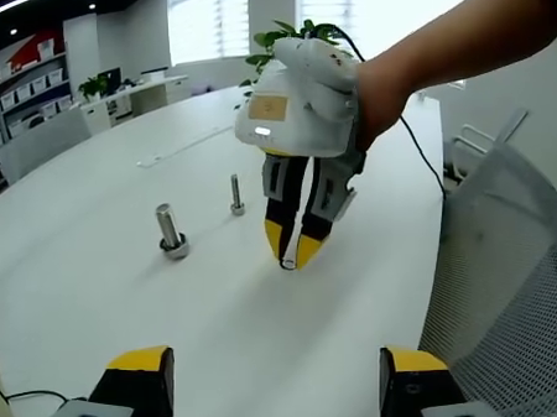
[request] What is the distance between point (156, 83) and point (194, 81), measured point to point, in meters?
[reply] 1.329
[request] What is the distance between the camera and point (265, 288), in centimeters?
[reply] 25.6
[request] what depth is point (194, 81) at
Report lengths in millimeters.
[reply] 3671
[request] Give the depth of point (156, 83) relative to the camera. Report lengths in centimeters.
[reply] 249.1
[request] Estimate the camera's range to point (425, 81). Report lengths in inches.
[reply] 7.3
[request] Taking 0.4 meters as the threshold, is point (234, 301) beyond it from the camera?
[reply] No.
